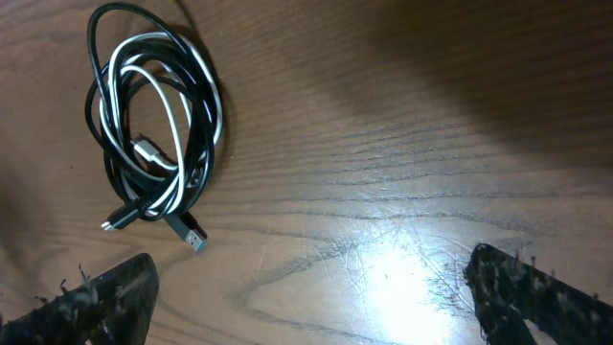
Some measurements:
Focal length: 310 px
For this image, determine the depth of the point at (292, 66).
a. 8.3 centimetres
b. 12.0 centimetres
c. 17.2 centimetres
c
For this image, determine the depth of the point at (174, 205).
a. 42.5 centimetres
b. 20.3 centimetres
b
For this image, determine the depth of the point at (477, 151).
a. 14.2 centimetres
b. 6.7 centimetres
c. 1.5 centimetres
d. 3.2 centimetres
a
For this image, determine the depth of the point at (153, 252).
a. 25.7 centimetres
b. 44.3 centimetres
a
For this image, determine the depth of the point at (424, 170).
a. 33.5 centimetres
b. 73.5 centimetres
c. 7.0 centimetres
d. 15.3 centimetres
d
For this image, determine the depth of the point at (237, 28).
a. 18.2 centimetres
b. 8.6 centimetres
a
